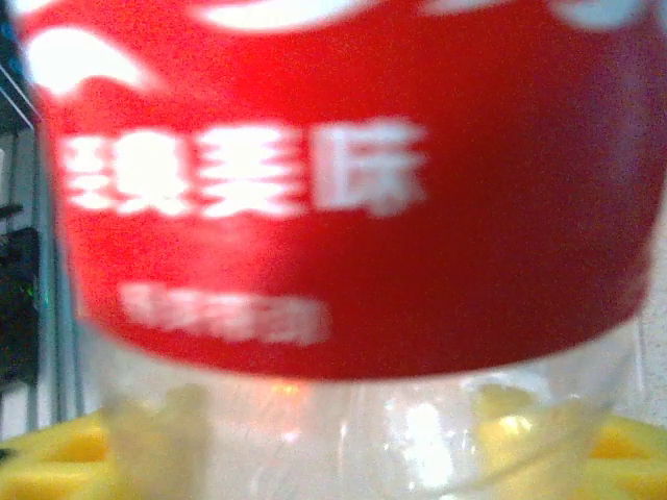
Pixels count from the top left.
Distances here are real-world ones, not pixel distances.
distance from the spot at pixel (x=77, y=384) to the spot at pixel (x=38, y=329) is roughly 9.6 cm
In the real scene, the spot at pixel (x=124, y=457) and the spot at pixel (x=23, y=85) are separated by 68.8 cm, point to point.
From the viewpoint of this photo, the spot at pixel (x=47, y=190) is 52.7 cm away.
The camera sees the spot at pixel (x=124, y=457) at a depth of 6.4 cm.
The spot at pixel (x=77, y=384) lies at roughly 36.8 cm from the camera.
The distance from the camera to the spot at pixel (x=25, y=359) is 37.6 cm.
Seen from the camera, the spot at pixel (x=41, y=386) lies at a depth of 36.8 cm.
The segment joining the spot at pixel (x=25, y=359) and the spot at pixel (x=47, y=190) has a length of 25.2 cm.
